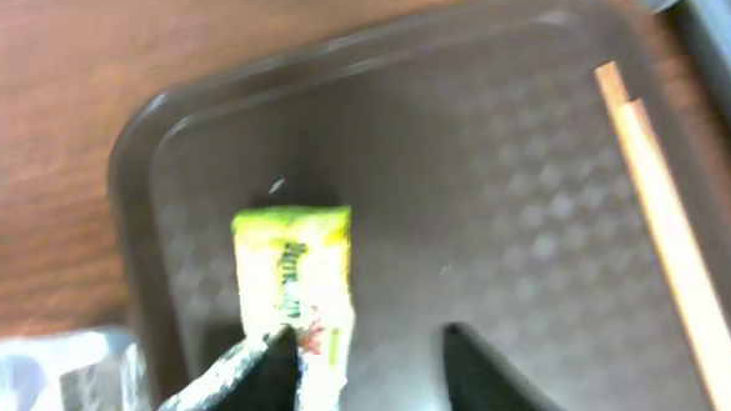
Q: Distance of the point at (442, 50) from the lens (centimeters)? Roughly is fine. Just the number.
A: 24
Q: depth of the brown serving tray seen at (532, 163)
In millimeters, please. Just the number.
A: 225
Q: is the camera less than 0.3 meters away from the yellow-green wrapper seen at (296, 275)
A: Yes
